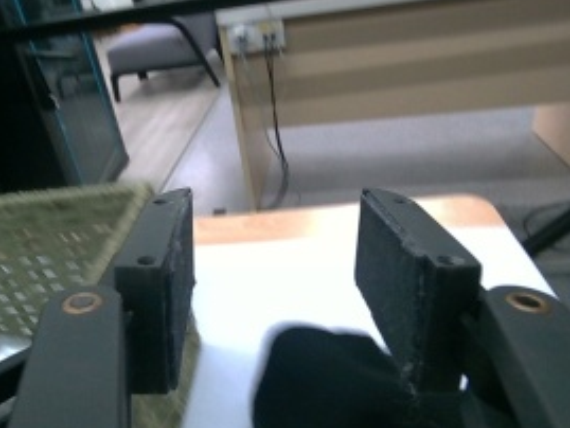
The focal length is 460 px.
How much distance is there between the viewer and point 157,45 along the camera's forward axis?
2.99 m

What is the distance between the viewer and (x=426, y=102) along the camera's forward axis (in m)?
1.47

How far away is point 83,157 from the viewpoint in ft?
5.46

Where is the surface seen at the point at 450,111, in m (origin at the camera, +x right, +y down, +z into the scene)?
(0.510, -0.321, 1.479)

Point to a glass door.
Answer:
(41, 66)

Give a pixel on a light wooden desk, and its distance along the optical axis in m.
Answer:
(471, 45), 1.367 m

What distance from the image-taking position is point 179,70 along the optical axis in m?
3.64

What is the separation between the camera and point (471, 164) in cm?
182.3

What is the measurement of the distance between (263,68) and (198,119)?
130.4 cm

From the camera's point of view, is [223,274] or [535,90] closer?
[223,274]

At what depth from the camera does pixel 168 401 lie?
232 mm

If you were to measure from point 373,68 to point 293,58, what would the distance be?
9.62 inches

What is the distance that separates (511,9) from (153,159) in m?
1.59

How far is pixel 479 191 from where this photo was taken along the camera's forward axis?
1646mm

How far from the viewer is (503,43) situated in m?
1.36

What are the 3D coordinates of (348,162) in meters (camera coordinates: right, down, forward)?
(0.262, -0.221, 1.977)

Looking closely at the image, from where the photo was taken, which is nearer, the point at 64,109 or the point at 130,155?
the point at 64,109

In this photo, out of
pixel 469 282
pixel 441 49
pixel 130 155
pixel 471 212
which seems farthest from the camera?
pixel 130 155

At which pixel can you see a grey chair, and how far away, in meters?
(157, 49), 3.002 meters

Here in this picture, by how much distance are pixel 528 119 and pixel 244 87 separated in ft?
4.31
